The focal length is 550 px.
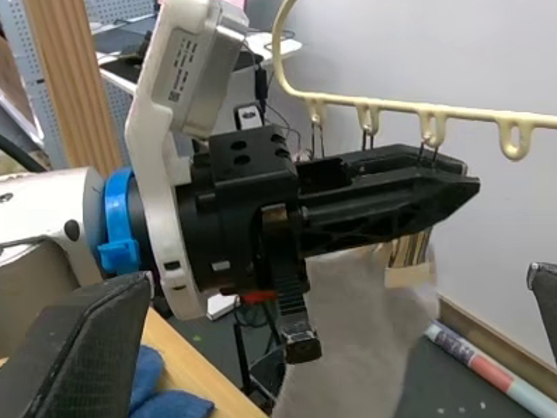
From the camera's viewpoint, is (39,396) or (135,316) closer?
(39,396)

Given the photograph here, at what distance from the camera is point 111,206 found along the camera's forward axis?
195mm

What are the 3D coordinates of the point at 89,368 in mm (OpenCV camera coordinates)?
(-26, 22, 76)

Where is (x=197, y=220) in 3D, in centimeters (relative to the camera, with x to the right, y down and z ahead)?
(-2.7, 0.4, 18.6)

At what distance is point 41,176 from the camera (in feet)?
0.674

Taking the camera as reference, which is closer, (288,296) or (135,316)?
(135,316)

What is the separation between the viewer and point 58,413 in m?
0.066

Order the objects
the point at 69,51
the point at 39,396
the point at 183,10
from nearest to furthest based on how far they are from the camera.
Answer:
the point at 39,396 < the point at 183,10 < the point at 69,51

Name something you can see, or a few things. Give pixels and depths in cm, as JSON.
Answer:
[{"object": "light grey sock", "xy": [354, 354], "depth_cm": 28.4}]

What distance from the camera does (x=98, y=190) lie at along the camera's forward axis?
0.680 feet

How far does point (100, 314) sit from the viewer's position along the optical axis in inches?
3.22

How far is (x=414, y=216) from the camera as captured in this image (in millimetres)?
201

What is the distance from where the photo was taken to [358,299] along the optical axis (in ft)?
0.876

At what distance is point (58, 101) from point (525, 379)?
1.137 metres

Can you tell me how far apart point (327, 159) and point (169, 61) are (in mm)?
76

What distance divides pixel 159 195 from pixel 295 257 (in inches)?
2.01

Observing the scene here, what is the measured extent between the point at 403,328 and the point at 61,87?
1.171 ft

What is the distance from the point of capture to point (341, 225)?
0.194 metres
